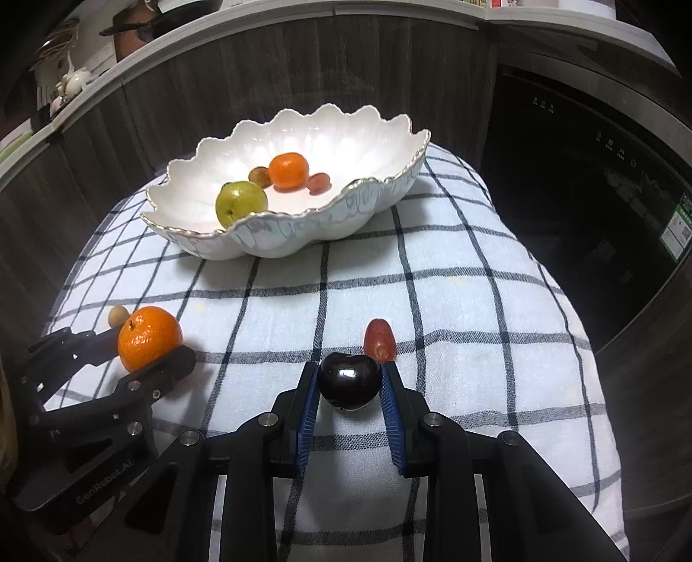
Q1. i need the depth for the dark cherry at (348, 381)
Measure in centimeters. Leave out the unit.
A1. 10.8

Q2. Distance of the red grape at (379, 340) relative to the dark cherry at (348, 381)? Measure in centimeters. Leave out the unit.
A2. 4.3

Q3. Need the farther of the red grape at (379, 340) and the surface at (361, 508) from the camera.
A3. red grape at (379, 340)

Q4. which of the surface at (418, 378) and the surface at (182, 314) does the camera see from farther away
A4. surface at (182, 314)

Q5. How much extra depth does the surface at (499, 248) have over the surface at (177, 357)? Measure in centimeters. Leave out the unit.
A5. 7.3

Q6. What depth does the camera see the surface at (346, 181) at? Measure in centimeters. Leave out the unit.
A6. 27.1

